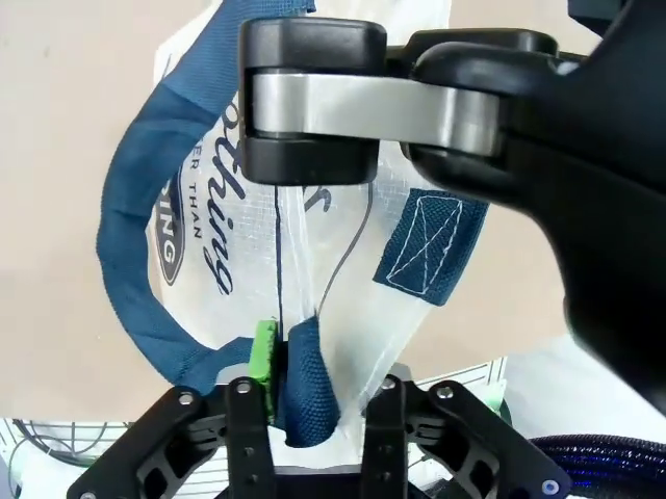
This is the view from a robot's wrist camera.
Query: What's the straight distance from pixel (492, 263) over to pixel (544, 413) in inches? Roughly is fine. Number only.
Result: 46
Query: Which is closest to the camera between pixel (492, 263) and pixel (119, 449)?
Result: pixel (119, 449)
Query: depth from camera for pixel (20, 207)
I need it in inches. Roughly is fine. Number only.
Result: 11
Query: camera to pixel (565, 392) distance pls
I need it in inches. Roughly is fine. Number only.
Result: 46
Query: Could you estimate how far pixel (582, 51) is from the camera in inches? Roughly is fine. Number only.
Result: 19
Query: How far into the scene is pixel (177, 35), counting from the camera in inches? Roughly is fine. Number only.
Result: 12
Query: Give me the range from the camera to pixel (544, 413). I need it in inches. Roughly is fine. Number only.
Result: 49
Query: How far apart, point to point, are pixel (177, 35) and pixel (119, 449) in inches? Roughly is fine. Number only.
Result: 14
